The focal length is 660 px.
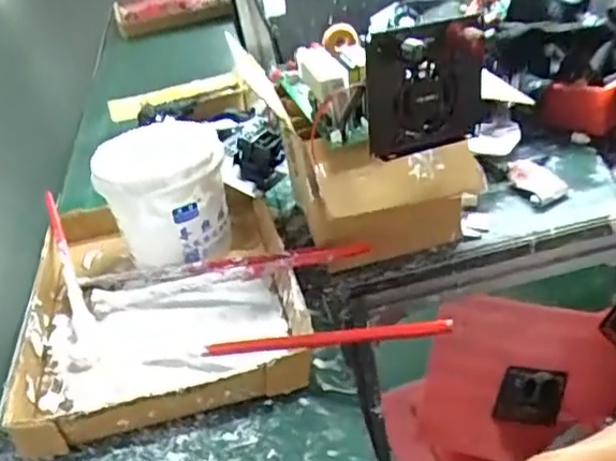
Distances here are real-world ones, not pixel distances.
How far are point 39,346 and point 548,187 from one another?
518 millimetres

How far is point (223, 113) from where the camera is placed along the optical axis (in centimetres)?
92.5

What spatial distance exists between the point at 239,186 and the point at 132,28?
116.3 cm

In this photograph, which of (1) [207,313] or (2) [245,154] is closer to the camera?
(1) [207,313]

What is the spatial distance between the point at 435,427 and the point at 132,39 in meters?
1.256

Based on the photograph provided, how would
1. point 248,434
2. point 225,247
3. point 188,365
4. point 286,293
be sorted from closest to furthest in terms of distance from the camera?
point 248,434
point 188,365
point 286,293
point 225,247

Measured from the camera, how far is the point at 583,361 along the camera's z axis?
107.0 centimetres

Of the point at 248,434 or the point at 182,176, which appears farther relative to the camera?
the point at 182,176

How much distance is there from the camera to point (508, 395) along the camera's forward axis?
986 mm

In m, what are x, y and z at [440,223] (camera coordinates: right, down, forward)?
(0.119, -0.006, 0.592)

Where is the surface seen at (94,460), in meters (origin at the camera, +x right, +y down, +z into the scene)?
(-0.158, 0.171, 0.489)

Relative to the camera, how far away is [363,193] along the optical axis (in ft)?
1.753

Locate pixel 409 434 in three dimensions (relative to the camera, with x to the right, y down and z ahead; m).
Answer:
(0.158, 0.319, 1.027)

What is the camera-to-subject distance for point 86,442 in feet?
1.646

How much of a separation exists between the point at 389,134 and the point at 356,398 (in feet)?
0.657

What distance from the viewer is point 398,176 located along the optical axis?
1.761 ft

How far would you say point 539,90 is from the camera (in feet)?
2.419

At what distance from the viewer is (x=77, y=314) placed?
632mm

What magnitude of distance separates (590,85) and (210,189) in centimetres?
42.2

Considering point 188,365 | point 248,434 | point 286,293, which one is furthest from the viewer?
point 286,293

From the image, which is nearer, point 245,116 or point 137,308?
point 137,308

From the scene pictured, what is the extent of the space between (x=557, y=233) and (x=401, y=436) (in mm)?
522

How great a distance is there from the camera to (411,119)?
486mm
